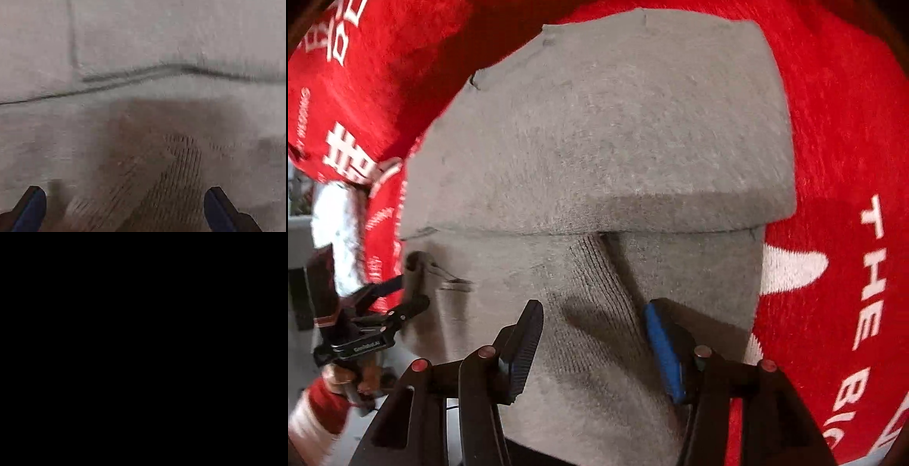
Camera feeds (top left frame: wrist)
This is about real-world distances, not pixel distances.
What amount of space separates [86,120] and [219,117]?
0.092 metres

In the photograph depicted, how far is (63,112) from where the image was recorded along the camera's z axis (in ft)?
0.480

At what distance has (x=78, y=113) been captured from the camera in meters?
0.148

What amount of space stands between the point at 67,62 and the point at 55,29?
0.027 metres

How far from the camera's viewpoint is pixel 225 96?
167 mm

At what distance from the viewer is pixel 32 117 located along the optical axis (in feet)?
0.465

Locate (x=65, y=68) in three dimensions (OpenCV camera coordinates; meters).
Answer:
(-0.049, -0.030, 0.141)

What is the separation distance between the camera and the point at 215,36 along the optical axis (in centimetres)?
15.4

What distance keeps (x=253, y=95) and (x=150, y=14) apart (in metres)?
0.098

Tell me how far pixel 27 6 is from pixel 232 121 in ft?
0.564

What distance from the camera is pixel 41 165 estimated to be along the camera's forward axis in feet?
0.443

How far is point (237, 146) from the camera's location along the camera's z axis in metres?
0.159

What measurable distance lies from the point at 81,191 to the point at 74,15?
11.6 centimetres

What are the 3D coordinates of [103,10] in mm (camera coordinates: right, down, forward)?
(-26, -73, 150)

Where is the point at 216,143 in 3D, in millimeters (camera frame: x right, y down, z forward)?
(51, 19, 157)

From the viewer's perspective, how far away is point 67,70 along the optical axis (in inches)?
5.54

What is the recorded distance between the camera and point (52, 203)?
129 mm

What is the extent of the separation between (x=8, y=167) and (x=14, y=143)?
1.6 centimetres
